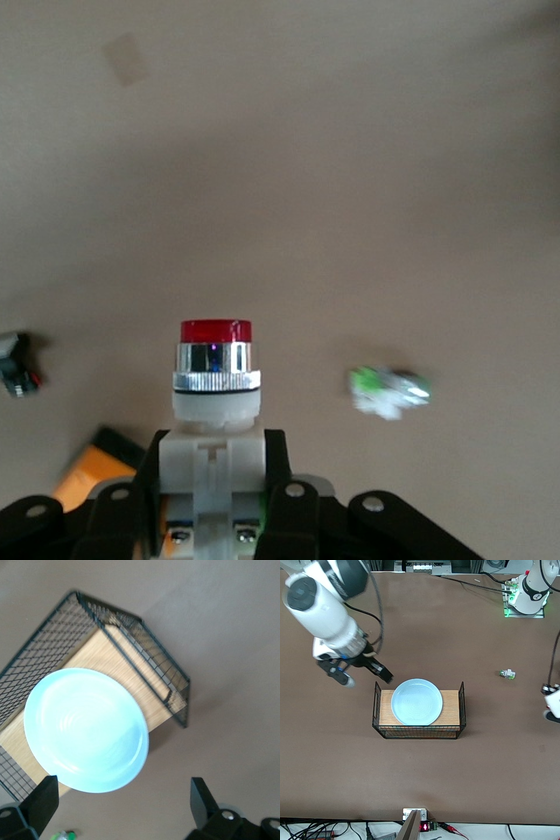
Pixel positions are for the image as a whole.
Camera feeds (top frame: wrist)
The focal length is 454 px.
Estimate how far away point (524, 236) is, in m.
0.361
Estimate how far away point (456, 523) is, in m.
0.520
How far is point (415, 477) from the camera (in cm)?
48.9
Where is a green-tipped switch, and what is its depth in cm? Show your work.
Position in the image: (390, 391)
Edges: (350, 391), (429, 396)
Apparent span = sqrt((429 - 350)^2 + (396 - 391)^2) = 79 px
Real span ≈ 7.0 cm
Distance = focal length * real span / apparent span = 454 * 7.0 / 79 = 40.2 cm
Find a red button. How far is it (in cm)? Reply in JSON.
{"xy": [215, 386], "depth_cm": 14.0}
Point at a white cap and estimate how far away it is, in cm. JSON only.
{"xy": [0, 358], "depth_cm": 39.2}
